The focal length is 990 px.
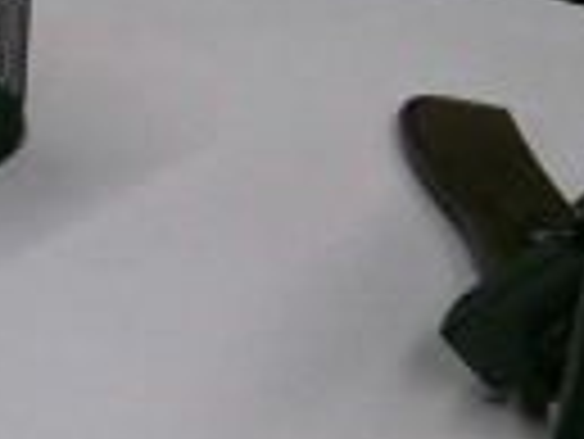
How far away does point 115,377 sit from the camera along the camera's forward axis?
10.36 inches

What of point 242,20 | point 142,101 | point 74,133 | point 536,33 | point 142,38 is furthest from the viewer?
point 536,33

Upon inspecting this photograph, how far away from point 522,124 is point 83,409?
26.8 cm

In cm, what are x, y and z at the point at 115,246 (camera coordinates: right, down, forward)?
(-5.7, 0.9, 31.7)

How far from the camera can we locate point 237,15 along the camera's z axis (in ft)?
1.690

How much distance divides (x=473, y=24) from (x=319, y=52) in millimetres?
105

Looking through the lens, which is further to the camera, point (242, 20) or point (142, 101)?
point (242, 20)

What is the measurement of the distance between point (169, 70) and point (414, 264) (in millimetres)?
160

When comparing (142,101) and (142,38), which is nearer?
(142,101)

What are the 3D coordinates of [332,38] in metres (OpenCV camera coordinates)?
(0.017, -0.088, 0.507)

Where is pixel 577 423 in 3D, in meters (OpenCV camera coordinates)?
(0.025, 0.019, 0.097)

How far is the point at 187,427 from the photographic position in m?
0.254

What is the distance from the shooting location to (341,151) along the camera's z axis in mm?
404

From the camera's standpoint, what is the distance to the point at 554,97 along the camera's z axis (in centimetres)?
48.9

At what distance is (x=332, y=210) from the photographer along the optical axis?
0.364 metres

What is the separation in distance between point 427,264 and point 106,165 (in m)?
0.118

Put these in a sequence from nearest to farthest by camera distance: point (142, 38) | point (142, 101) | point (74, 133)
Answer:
point (74, 133) → point (142, 101) → point (142, 38)

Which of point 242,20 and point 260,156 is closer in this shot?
point 260,156

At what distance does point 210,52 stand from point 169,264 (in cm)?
17.9

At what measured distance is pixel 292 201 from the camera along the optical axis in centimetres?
36.5

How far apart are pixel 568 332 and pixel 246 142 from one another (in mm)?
166

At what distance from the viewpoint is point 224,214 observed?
0.348 m

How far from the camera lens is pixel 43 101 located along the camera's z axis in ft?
1.294
